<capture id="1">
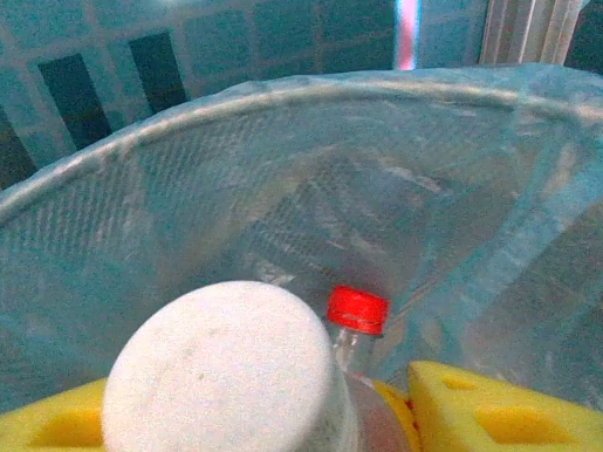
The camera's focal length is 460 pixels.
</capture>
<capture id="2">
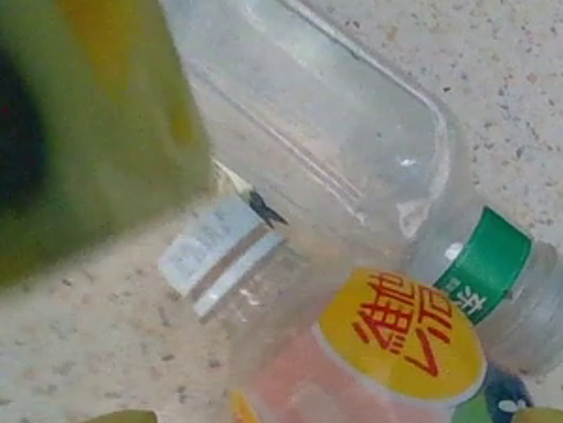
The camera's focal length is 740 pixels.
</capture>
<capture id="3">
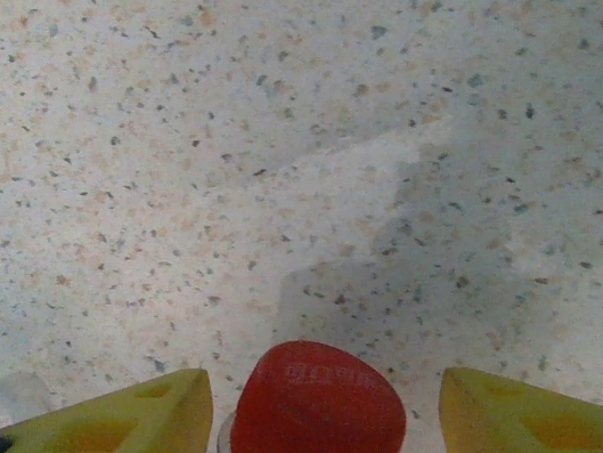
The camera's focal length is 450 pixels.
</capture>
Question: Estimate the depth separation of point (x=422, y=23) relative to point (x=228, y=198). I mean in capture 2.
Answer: Looks like 86 mm.

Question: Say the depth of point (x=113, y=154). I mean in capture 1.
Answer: I'd say 160 mm.

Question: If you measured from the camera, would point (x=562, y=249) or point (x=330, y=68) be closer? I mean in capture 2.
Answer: Point (x=330, y=68), it seems.

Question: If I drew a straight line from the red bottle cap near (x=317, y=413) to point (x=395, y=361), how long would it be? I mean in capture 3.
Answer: About 32 mm apart.

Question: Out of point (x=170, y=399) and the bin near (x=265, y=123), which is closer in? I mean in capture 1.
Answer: That would be point (x=170, y=399).

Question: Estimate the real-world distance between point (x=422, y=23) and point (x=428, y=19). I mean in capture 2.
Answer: approx 4 mm

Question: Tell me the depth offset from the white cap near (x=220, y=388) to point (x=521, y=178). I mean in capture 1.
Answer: Close to 125 mm.

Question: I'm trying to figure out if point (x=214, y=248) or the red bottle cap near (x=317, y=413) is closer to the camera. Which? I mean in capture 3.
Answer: Pretty sure it's the red bottle cap near (x=317, y=413).

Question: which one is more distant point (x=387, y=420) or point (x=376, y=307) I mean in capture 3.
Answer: I'd go with point (x=376, y=307).

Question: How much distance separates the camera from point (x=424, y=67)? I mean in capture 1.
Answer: Depth: 298 mm.

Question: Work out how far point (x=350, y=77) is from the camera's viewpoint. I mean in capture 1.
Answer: It's roughly 189 mm from the lens.

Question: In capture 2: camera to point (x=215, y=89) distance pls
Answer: 211 mm.

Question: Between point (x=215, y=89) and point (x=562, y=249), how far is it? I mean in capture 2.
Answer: It's about 143 mm.

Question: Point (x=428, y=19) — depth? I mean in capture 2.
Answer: That's 292 mm.

